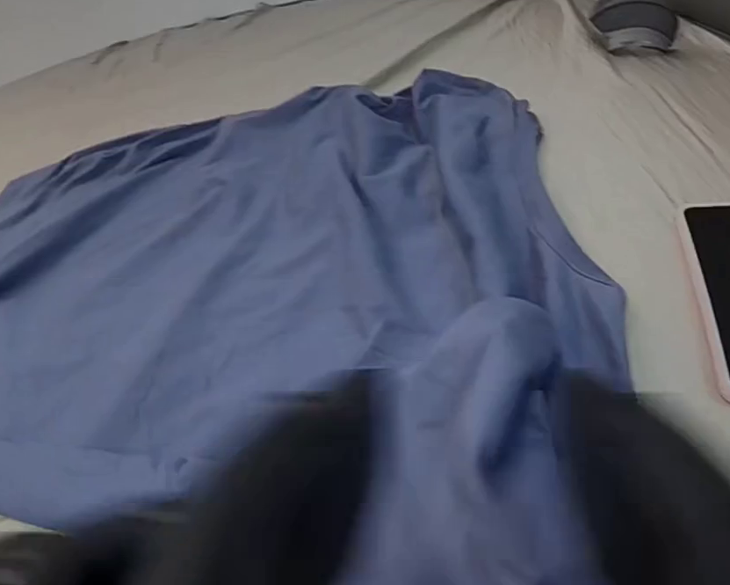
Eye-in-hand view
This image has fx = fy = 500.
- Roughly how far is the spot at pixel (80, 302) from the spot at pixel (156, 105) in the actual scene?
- Roughly 19.2 inches
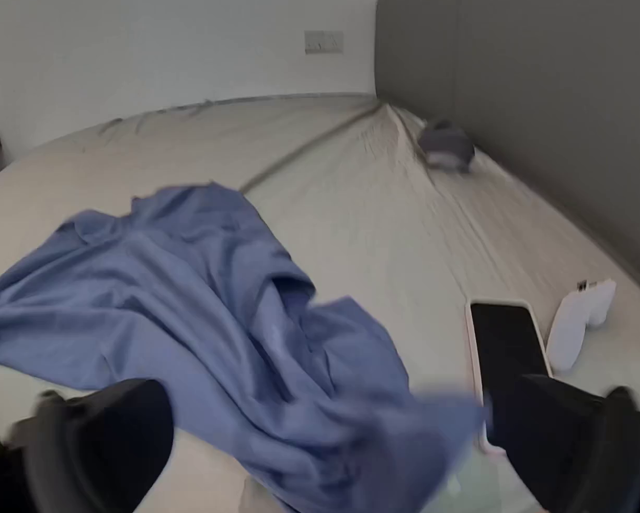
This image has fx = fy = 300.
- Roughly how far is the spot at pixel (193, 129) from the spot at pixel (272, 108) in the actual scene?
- Roughly 12.9 inches
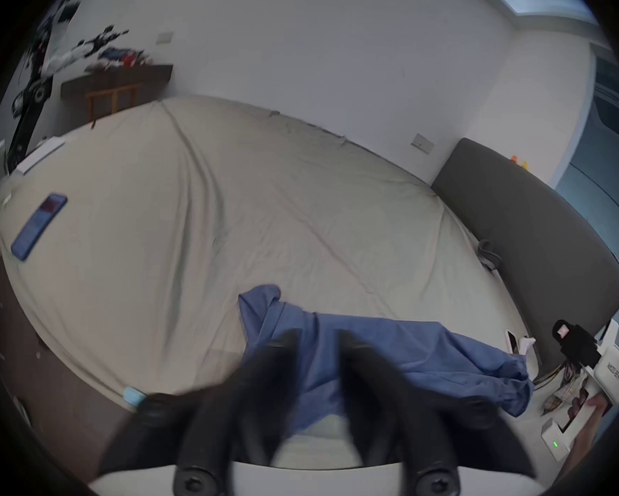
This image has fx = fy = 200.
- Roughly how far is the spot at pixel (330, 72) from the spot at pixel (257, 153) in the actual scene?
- Roughly 38.6 inches
